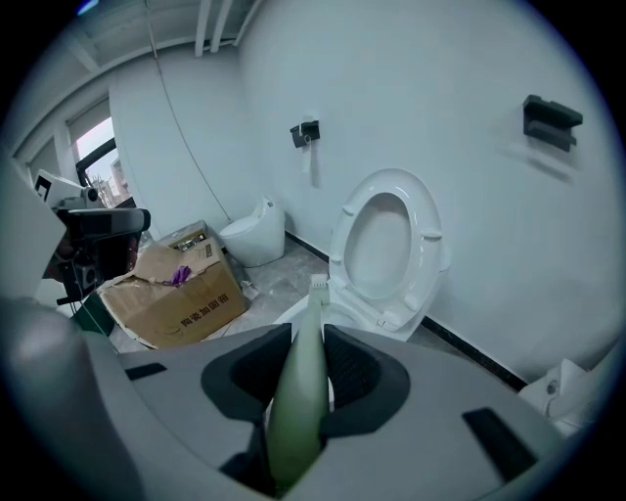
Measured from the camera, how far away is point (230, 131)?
1.299 m

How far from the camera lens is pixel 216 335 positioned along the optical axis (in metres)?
0.876

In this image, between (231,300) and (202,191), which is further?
(202,191)

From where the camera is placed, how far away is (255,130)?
53.90 inches

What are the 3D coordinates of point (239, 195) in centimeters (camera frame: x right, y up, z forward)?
(-89.0, 71.9, 167.4)

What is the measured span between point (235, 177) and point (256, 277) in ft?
4.024

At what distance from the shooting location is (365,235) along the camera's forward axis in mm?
482

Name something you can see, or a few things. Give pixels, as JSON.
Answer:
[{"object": "toilet brush", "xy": [306, 387]}]

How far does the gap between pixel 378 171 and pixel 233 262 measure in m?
1.723

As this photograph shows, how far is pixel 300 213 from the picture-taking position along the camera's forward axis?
1.416 meters

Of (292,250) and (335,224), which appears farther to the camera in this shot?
(292,250)

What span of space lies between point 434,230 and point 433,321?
2.407 feet

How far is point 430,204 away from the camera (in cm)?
27.2

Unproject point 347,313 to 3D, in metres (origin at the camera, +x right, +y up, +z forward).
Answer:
(0.144, -0.236, 0.541)

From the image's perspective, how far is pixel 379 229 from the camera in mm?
442

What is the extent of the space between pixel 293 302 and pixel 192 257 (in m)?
0.824

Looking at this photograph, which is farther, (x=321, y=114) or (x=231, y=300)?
(x=231, y=300)

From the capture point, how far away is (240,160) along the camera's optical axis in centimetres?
151.1
